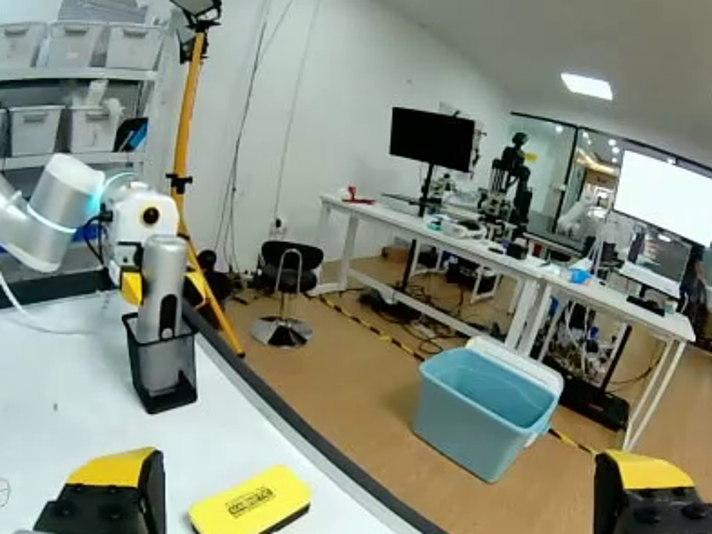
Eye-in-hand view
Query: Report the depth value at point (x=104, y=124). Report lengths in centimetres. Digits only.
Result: 147.7
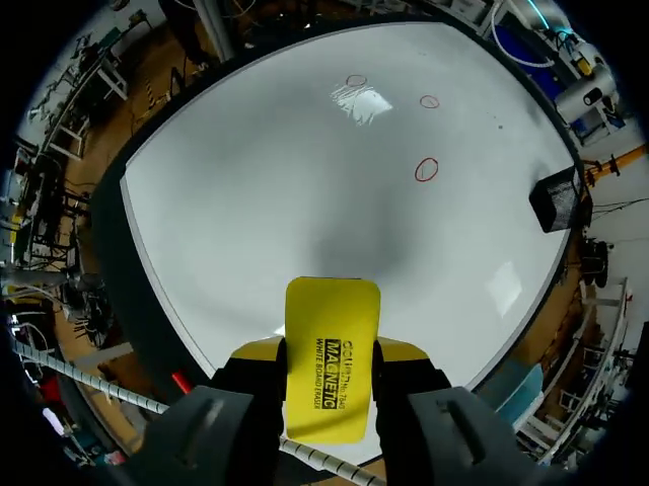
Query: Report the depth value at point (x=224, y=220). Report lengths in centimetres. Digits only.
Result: 20.9
